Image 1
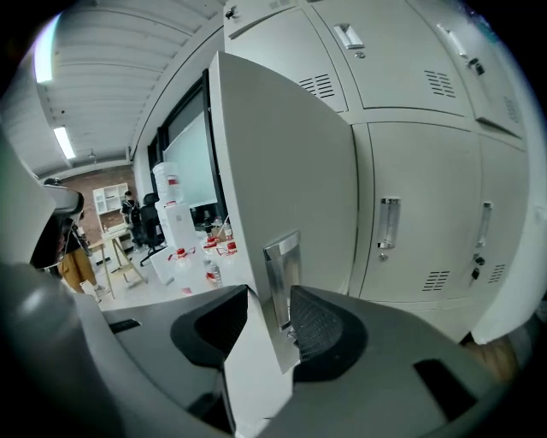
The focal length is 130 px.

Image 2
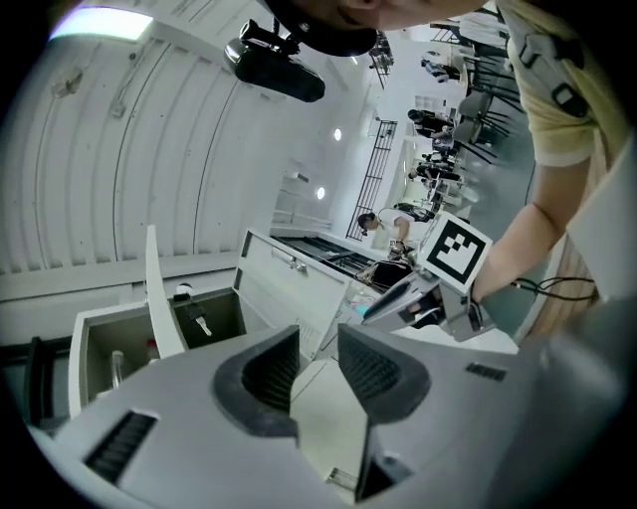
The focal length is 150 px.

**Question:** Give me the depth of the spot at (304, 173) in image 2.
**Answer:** 487.0 centimetres

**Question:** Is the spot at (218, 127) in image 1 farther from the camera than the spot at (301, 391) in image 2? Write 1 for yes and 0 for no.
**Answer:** 0

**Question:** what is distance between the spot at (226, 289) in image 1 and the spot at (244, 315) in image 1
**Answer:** 3.1 centimetres

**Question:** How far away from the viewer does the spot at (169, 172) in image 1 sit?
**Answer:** 115.6 centimetres

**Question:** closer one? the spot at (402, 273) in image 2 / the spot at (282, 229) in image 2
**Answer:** the spot at (402, 273) in image 2

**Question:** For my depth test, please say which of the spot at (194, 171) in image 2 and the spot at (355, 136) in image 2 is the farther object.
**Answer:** the spot at (355, 136) in image 2

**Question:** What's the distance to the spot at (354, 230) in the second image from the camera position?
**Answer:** 673.2 centimetres

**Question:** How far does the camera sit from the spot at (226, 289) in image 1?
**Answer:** 9.5 centimetres

